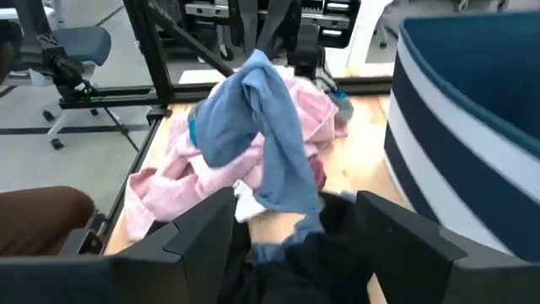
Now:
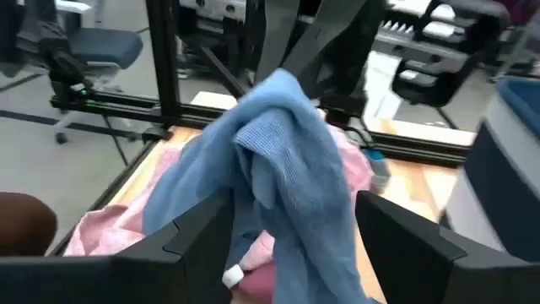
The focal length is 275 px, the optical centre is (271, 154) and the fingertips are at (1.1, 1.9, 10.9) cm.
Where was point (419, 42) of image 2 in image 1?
[326, 14]
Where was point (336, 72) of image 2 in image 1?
[284, 40]
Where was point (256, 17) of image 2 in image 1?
[235, 16]
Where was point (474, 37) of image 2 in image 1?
[351, 8]
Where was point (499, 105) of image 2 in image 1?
[400, 41]
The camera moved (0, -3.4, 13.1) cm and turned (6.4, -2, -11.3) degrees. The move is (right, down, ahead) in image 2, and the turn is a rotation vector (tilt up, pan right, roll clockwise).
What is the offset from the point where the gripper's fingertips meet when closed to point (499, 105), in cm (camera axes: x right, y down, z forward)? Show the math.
In image 1: (400, 41)
Lens distortion: small
Corrected for the turn = (400, 41) rotated by (-6.4, 2, 11.3) degrees = (424, 101)
Parallax in x = 424 - 499 = -75 px
Pixels from centre = 424 - 271 = 153 px
Depth = (focal length · move right - pixels from centre · move ahead) / parallax = (275 · 0 - 153 · 13.1) / (-75) = (0 - 2004.3) / (-75) = -2004.3 / (-75) = 26.7 cm
Right of the camera ≈ 22.4 cm
Down from the camera ≈ -4.8 cm
Offset = (right, down, depth) - fingertips = (22.4, -4.8, 26.7) - (1.1, 1.9, 10.9) = (21.3, -6.7, 15.8) cm
Is that point where the fingertips would close? no
